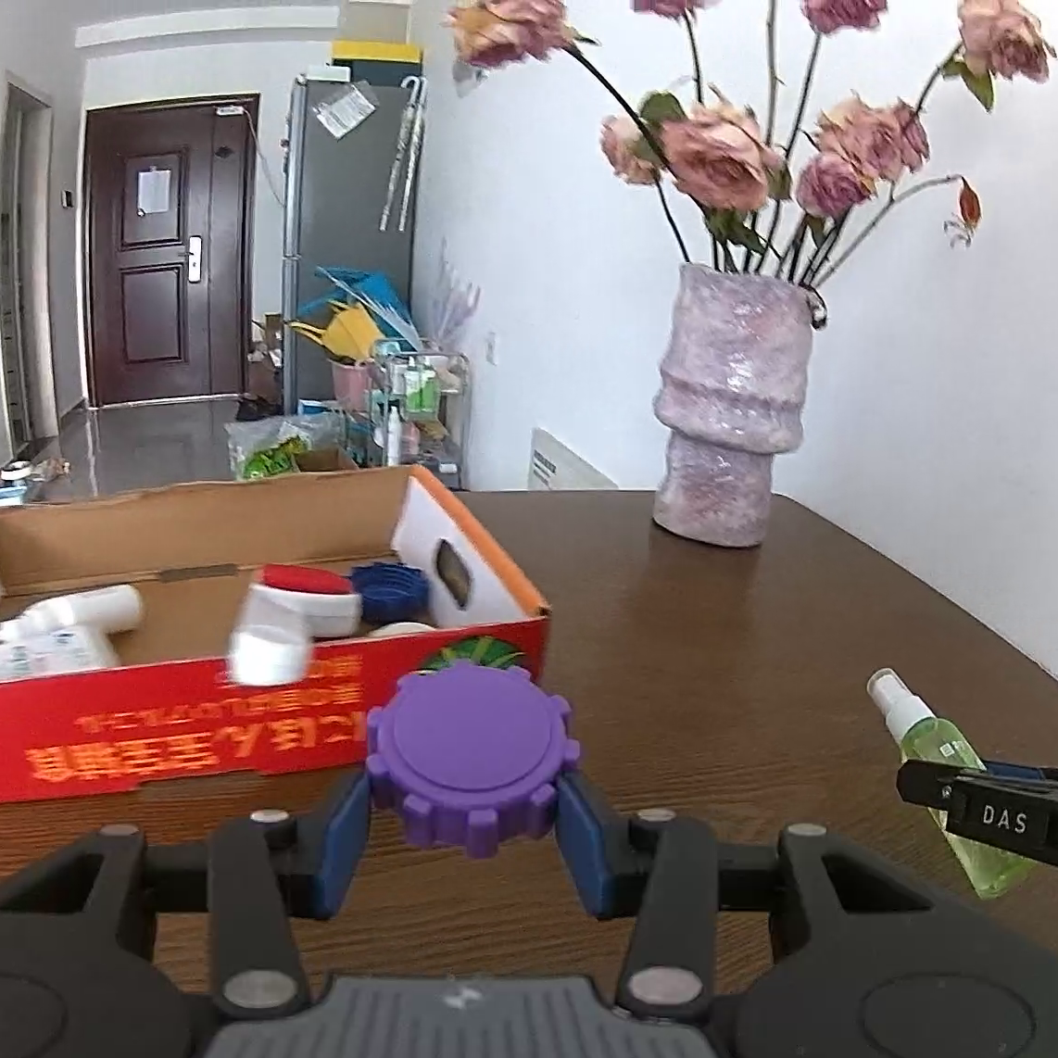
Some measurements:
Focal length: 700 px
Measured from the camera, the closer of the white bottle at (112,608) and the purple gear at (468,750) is the purple gear.
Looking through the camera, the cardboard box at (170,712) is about twenty-seven centimetres away.
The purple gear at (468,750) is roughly five centimetres across.
